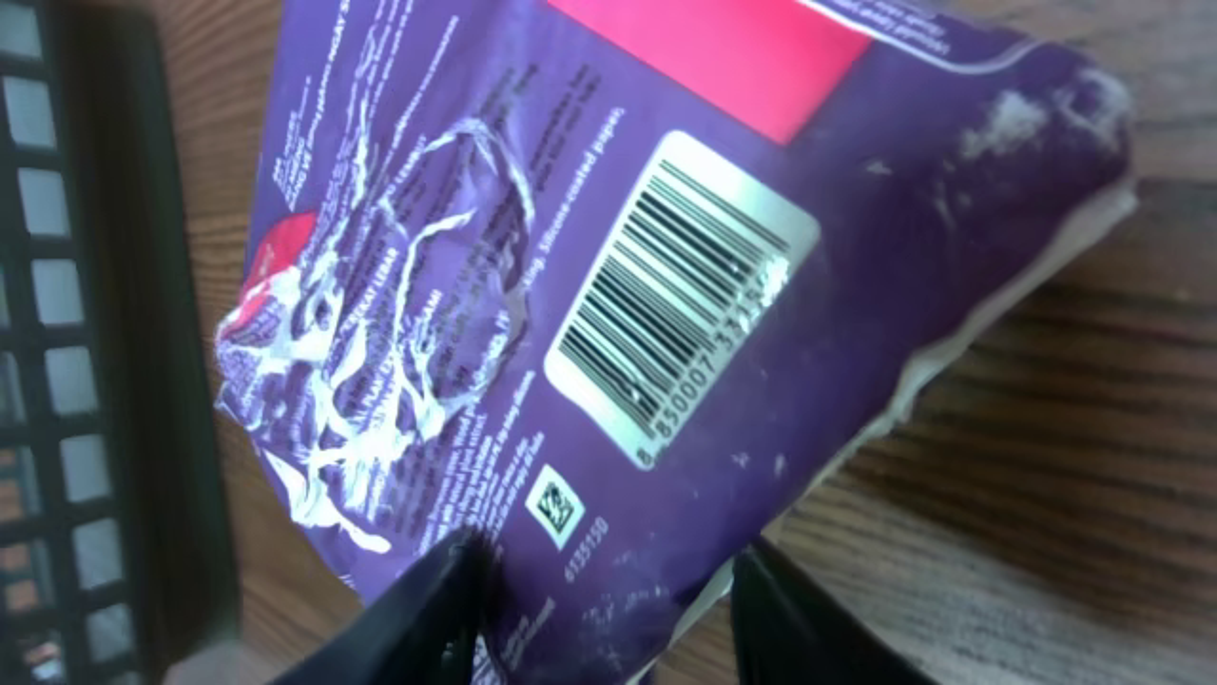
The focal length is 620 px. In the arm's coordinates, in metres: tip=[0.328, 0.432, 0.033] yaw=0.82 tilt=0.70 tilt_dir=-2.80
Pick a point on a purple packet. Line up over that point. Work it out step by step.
Purple packet: pixel (649, 225)
Where the gripper would land: (601, 566)
Gap right in the picture ≈ 0.017 m
Gap up in the picture ≈ 0.050 m
Picture right, in the arm's axes = (cos(yaw), sin(yaw)) = (cos(0.82), sin(0.82)) = (0.682, 0.731)
Picture up, in the arm's axes = (-sin(yaw), cos(yaw)) = (-0.731, 0.682)
Move = gap right × picture right + gap up × picture up = 0.017 × (0.682, 0.731) + 0.050 × (-0.731, 0.682) = (-0.025, 0.047) m
Goal = tip + move = (0.328, 0.432) + (-0.025, 0.047) = (0.303, 0.479) m
Length of the move = √((-0.025)² + 0.047²) = 0.053 m
Already lined up (within 0.02 m)? 0.053 ≥ 0.02, so no
